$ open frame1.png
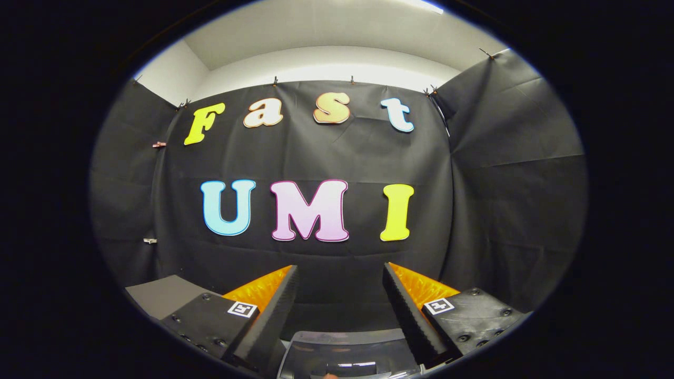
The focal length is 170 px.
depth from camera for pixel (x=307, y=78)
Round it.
~85 cm

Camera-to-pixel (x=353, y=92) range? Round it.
~86 cm

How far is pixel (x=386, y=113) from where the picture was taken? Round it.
~87 cm

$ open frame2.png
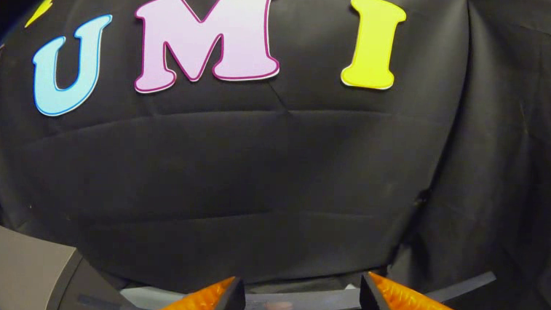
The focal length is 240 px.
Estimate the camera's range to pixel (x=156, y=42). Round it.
~48 cm

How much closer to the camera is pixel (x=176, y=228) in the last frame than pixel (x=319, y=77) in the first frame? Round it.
14 cm

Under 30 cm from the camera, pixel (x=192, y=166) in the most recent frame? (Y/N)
N

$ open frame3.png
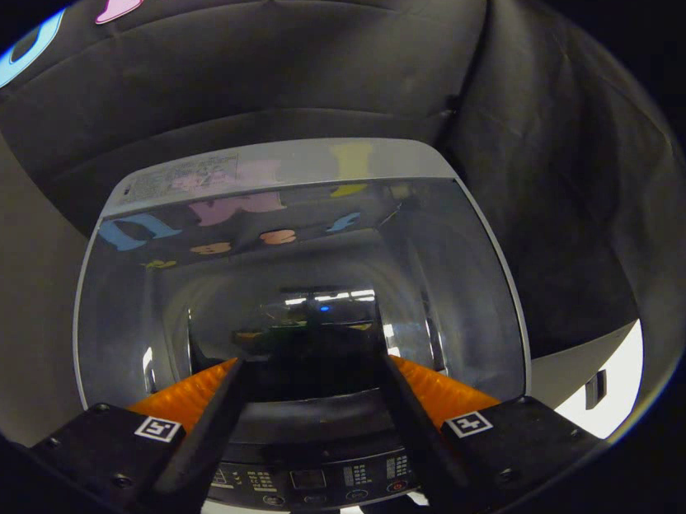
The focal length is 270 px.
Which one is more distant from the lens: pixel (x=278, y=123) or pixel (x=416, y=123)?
pixel (x=416, y=123)

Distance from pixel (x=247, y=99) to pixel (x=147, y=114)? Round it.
~25 cm

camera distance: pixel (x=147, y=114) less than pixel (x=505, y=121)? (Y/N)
Y

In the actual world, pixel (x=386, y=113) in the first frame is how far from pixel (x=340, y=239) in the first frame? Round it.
~82 cm

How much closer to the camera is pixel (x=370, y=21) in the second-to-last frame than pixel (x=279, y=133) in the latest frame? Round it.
12 cm

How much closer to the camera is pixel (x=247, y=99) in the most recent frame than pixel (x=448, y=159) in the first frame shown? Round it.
35 cm

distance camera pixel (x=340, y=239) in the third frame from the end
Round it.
~77 cm

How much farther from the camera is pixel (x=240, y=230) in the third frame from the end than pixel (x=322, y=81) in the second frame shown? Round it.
17 cm

